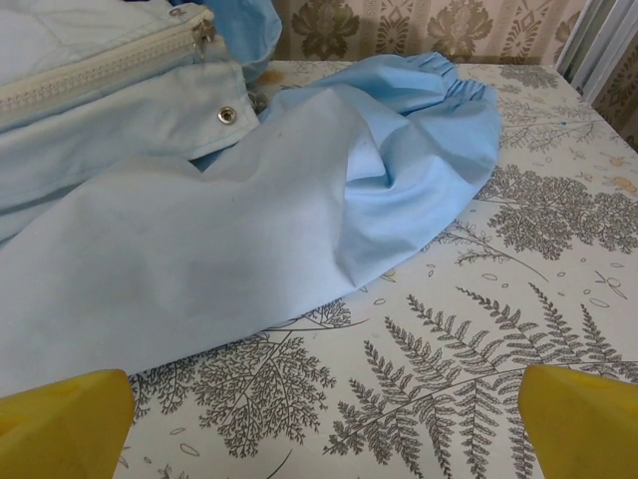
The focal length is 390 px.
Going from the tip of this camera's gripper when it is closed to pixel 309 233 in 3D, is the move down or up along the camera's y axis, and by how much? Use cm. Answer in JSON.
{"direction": "up", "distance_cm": 3.8}

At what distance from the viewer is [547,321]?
20.5 cm

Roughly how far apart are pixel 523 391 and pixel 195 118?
0.209m

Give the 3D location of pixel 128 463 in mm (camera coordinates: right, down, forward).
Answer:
(-78, 90, 154)

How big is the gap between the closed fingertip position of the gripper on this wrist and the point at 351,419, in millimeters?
88

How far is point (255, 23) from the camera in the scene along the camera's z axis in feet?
1.042

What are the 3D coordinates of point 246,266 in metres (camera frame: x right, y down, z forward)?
(-0.033, 0.012, 0.173)

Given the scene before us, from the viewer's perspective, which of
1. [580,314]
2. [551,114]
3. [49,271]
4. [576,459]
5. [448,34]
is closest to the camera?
[576,459]

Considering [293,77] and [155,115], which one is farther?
[293,77]

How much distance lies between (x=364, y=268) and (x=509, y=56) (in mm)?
366

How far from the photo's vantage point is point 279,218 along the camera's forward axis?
16.7cm

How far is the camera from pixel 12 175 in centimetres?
18.5

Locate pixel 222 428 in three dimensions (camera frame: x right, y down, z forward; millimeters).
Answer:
(-42, 80, 164)

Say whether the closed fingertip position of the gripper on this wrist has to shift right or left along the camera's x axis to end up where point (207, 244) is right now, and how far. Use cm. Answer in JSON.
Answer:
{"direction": "left", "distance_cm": 4.9}

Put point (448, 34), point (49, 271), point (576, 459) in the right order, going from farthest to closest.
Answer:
point (448, 34) > point (49, 271) > point (576, 459)

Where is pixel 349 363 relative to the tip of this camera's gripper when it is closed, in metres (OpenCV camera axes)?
(0.012, 0.024, 0.092)

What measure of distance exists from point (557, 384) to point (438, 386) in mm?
108

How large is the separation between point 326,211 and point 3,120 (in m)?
0.148

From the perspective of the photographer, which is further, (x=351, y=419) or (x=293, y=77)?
(x=293, y=77)

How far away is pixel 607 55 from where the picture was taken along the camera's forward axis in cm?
39.7

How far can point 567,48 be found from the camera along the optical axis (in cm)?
42.1

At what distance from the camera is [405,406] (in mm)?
174

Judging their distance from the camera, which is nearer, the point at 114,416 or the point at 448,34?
the point at 114,416

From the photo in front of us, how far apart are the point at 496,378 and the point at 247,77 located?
26.6 cm

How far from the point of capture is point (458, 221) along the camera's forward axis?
0.252m

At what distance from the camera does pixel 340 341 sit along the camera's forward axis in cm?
19.3

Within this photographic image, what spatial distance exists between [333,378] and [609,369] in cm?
13.6
